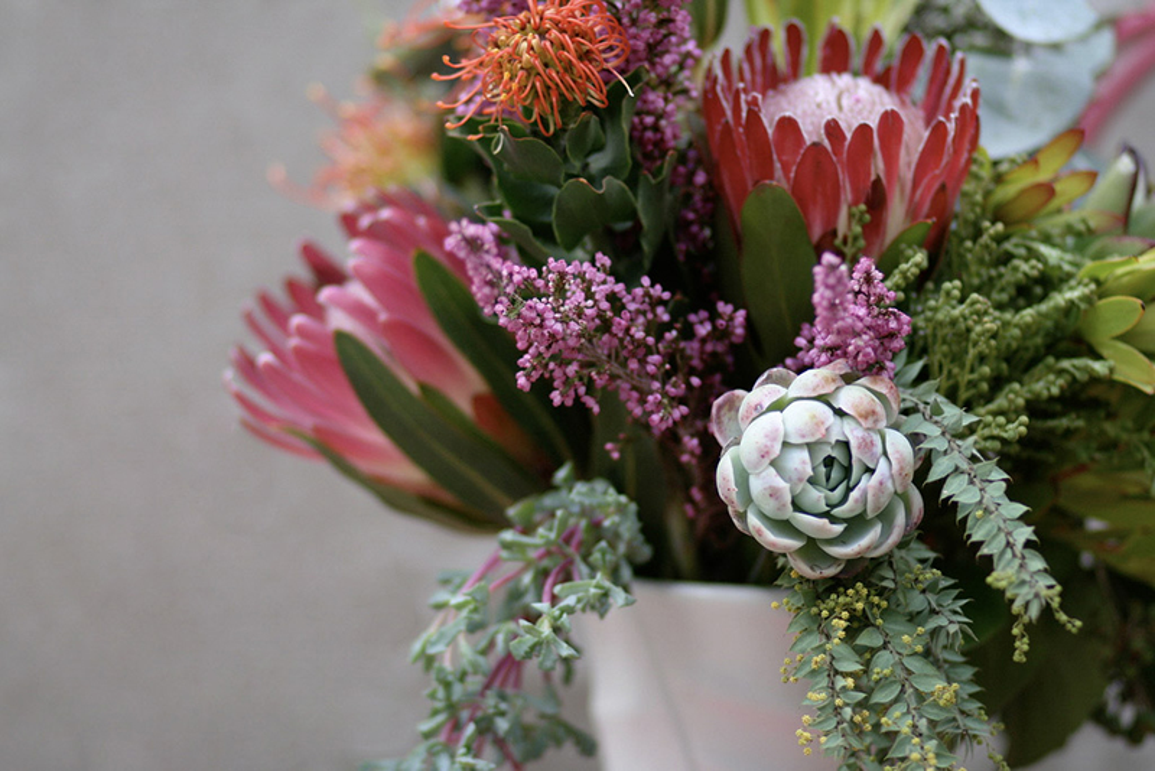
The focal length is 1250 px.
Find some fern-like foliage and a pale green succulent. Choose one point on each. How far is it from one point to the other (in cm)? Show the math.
Fern-like foliage: pixel (983, 510), depth ≈ 39.8 cm
Pale green succulent: pixel (817, 467), depth ≈ 40.1 cm
Gap in the image plane ≈ 5.4 cm
Depth gap = 40.1 - 39.8 = 0.3 cm
Total distance = √(gap in the image plane² + depth gap²) = √(5.4² + 0.3²) = 5.4 cm
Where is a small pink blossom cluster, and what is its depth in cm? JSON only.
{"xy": [596, 329], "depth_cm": 44.4}
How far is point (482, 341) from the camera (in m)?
0.534
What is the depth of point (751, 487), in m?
0.403
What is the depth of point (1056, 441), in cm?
51.2
